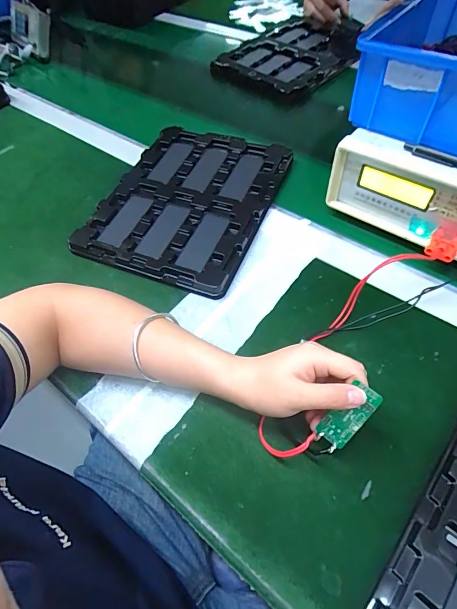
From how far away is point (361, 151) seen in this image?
393 millimetres

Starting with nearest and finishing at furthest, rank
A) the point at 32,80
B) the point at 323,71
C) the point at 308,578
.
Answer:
the point at 308,578 → the point at 323,71 → the point at 32,80

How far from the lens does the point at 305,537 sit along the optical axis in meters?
0.282

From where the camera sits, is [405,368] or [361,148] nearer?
[405,368]

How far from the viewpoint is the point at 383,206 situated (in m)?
0.424

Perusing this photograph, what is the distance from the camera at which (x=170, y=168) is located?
522 millimetres

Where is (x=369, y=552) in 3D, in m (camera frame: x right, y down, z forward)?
(0.107, 0.188, 0.275)

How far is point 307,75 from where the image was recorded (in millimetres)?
668

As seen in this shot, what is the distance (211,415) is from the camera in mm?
339

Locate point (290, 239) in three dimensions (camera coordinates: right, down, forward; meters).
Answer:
(0.081, -0.085, 0.459)

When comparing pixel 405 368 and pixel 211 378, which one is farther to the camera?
pixel 405 368

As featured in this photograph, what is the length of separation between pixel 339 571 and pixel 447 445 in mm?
135

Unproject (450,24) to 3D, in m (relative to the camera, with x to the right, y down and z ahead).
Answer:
(0.276, -0.349, 0.435)

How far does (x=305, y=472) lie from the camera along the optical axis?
307 millimetres

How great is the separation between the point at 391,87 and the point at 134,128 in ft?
2.181

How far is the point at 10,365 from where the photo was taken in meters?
0.280

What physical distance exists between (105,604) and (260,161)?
0.523 meters

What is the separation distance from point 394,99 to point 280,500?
1.324ft

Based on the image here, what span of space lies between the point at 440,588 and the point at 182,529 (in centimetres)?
35.1

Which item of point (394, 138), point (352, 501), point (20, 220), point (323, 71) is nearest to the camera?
point (352, 501)

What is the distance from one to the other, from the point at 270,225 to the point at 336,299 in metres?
0.136

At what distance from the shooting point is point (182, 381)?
12.80 inches

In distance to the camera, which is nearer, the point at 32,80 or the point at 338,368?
the point at 338,368
